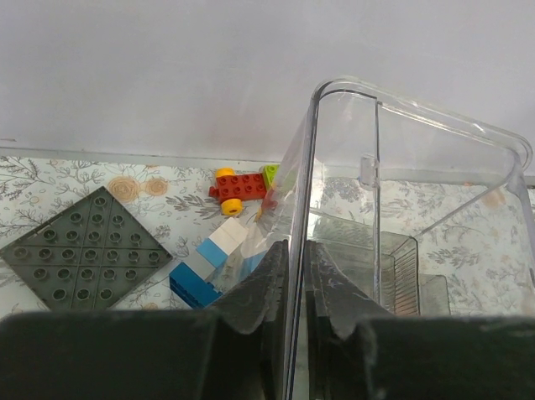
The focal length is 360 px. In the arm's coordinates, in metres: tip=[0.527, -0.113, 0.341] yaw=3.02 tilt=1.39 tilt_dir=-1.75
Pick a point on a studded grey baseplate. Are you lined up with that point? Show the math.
Studded grey baseplate: at (90, 255)
Spot straight below the gripper: (216, 348)
Gap right in the picture ~ -0.155 m
Gap up in the picture ~ 0.093 m
Picture right, in the arm's axes = (cos(yaw), sin(yaw)) = (cos(3.02), sin(3.02)) = (-0.993, 0.121)
Picture up, in the arm's axes = (-sin(yaw), cos(yaw)) = (-0.121, -0.993)
Move = gap right * picture right + gap up * picture up = -0.155 * (-0.993, 0.121) + 0.093 * (-0.121, -0.993) = (0.143, -0.111) m
Target = tip + move = (0.527, -0.113) + (0.143, -0.111) = (0.670, -0.224) m
Distance to move = sqrt(0.143**2 + (-0.111)**2) = 0.181 m
Lined up (within 0.02 m)? 0.181 >= 0.02, so no
